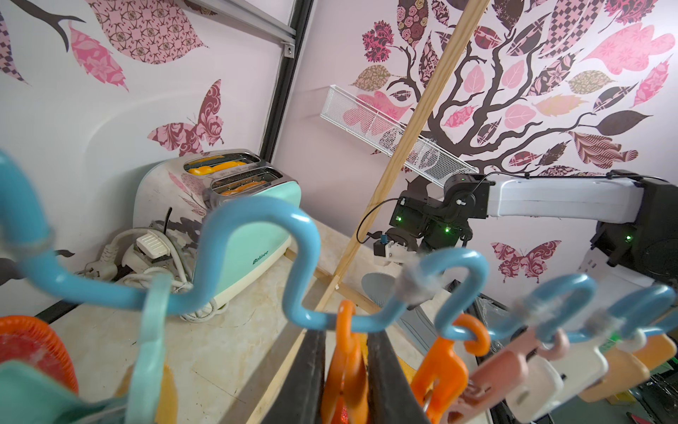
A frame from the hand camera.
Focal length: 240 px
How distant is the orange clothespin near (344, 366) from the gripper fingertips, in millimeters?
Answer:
19 mm.
